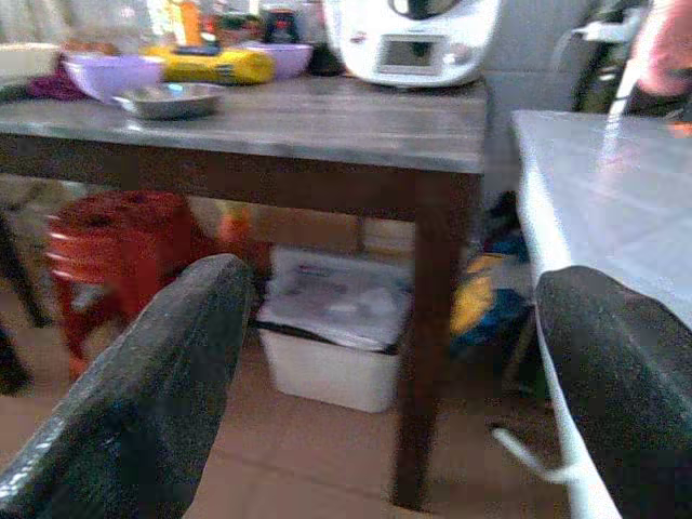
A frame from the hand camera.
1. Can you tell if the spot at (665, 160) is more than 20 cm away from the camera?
yes
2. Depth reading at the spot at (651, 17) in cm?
61.4 cm
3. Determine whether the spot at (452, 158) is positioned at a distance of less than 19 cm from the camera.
no
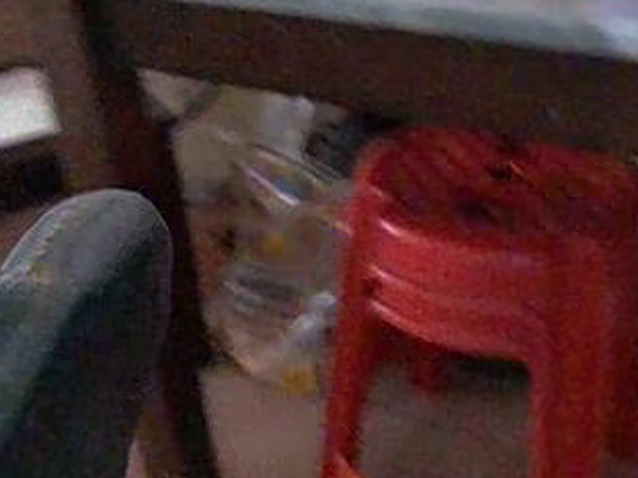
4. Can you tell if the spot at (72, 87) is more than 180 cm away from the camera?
no
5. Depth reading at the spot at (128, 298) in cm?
8.6 cm
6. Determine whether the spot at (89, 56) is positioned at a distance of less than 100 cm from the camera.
yes
